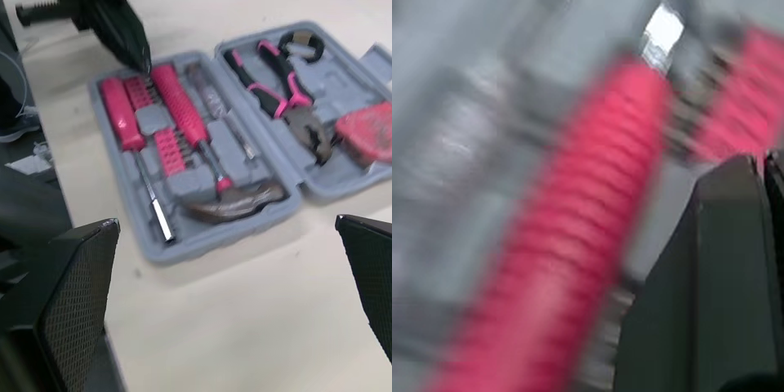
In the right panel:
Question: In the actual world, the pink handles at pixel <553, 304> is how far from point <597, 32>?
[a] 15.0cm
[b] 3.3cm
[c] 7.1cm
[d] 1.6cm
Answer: [c]

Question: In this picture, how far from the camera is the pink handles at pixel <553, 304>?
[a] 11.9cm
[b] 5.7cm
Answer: [a]

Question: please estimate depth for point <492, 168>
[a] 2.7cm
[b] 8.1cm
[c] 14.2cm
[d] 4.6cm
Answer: [c]

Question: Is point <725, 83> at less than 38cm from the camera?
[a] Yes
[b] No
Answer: [a]

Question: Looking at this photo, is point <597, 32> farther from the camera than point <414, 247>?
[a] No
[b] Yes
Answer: [b]

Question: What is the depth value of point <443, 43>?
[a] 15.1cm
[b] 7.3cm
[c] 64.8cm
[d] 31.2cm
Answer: [a]

